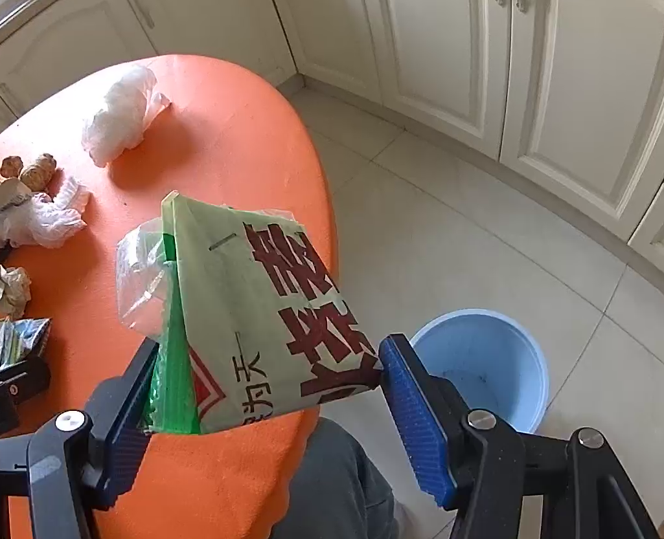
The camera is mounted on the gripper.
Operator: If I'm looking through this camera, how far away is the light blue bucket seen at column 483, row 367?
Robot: 29.8 inches.
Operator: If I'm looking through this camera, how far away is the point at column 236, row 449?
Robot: 5.8 inches.
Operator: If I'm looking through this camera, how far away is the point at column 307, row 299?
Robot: 4.2 inches.
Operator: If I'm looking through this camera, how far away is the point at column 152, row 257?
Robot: 3.5 inches.
